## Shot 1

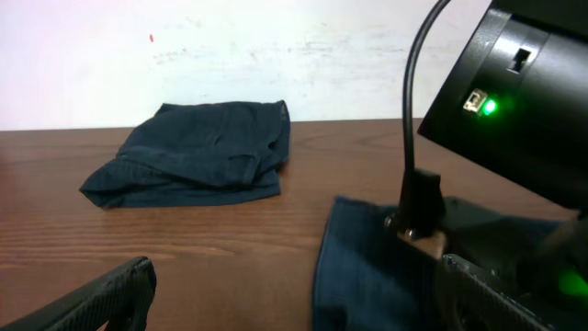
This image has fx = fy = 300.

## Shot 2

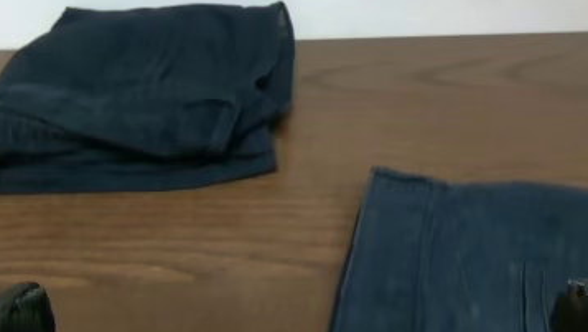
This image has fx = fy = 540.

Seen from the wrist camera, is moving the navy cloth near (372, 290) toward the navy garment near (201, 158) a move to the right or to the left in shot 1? left
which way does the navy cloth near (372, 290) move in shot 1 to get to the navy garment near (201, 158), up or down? up
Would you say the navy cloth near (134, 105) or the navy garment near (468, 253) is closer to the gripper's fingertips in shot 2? the navy garment
